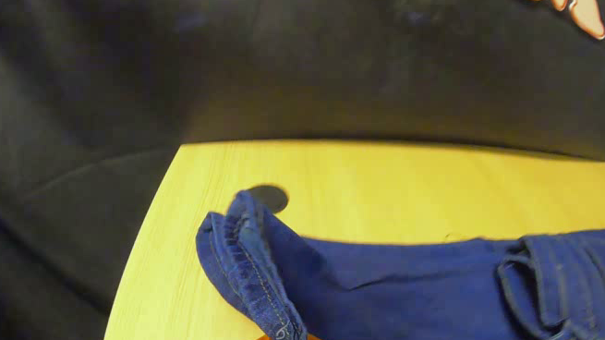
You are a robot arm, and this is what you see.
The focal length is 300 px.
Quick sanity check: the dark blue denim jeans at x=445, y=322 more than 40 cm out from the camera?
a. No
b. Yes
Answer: a.
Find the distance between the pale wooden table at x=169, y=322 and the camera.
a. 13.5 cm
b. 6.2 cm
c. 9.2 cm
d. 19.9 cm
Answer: d.
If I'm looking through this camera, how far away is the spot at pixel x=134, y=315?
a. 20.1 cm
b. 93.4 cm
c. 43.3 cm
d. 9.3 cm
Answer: a.
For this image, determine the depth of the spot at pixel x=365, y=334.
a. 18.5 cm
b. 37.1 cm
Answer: a.
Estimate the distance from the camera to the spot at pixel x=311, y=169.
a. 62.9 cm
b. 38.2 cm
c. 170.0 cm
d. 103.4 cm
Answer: b.
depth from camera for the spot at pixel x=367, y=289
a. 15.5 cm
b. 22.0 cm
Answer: b.
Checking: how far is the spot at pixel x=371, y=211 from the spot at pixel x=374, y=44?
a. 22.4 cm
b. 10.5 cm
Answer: a.
